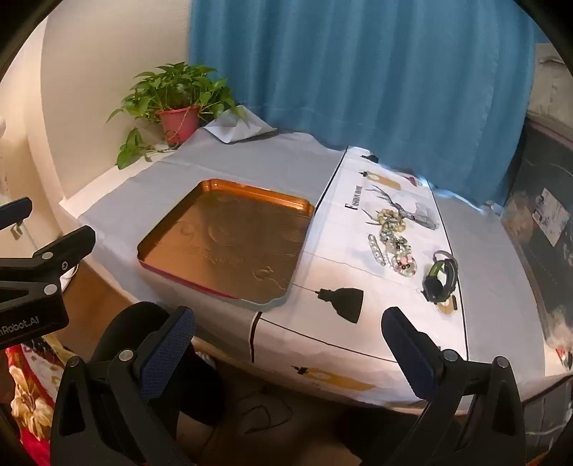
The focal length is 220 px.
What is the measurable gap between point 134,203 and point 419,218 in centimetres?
67.2

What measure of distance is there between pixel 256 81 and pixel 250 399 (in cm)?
107.9

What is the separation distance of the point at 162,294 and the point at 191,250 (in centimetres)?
8.6

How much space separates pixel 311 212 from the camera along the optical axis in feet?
1.382

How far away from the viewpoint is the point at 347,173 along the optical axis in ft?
1.936

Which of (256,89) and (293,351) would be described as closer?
(293,351)

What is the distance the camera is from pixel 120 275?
34.7cm

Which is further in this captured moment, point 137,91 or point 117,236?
point 137,91

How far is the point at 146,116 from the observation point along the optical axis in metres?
0.525

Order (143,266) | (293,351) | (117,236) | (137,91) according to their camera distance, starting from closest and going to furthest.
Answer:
(293,351) < (143,266) < (117,236) < (137,91)

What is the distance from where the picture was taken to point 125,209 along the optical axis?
1.273 feet

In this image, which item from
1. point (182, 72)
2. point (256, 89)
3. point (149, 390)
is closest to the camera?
point (149, 390)

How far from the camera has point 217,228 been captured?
1.220ft

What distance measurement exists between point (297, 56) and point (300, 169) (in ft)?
1.370

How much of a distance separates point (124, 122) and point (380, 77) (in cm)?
86.3

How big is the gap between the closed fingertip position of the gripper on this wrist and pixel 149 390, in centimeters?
9.2

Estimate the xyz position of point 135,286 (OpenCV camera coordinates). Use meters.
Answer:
(-0.286, 0.082, 0.338)

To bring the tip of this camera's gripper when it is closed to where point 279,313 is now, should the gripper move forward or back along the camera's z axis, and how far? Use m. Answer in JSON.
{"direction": "forward", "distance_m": 0.139}

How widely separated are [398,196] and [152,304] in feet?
2.002

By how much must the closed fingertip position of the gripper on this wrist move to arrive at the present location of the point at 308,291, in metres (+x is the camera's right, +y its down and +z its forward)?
(0.027, 0.031, 0.168)

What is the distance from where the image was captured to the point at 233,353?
331 mm

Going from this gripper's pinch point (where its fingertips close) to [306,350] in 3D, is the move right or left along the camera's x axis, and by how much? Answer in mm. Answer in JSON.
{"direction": "right", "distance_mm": 22}

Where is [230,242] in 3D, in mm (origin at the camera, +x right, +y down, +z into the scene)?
(-93, -1, 352)

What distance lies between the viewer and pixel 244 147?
25.99 inches

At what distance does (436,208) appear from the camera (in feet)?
1.728

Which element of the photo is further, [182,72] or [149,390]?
[182,72]

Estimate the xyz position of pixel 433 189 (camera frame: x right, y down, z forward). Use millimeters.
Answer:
(502, -181, 623)
